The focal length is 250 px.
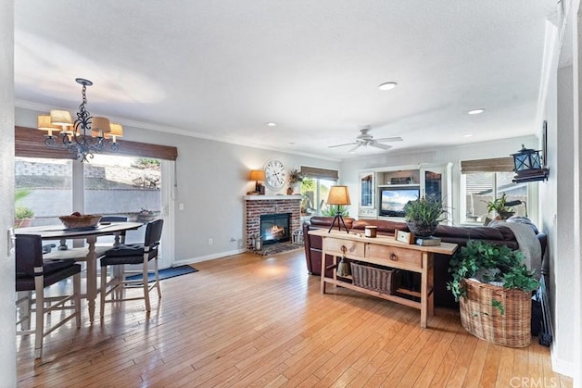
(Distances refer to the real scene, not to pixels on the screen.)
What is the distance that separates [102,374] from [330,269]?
2.59m

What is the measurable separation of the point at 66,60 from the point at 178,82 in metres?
0.86

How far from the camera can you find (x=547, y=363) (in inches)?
72.8

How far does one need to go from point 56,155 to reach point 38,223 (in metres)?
0.91

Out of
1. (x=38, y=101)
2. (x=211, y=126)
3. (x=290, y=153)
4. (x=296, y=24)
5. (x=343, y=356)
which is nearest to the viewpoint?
(x=296, y=24)

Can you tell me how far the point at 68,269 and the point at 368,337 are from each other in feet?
9.00

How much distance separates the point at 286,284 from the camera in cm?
348

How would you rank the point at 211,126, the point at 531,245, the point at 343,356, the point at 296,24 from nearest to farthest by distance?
the point at 296,24, the point at 343,356, the point at 531,245, the point at 211,126

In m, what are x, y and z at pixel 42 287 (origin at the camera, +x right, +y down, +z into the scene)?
(-1.96, 0.74, 1.99)

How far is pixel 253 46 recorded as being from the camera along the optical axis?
1913 mm

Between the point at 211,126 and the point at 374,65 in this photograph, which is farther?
the point at 211,126

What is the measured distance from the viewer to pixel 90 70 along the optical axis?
7.53 ft

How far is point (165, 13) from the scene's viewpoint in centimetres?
157

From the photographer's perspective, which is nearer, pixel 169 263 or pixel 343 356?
pixel 343 356

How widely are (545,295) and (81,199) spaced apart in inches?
230

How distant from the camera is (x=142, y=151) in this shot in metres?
3.94

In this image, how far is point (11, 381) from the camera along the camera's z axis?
1.14 meters

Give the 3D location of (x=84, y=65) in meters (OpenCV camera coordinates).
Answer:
(-1.80, -1.12, 2.20)

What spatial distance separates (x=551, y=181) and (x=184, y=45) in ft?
10.7

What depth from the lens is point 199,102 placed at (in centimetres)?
309

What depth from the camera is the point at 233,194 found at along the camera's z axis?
204 inches

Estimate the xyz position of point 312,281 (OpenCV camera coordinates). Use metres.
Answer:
(0.31, 1.25, 3.64)

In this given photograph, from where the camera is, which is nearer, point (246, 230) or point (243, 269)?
point (243, 269)
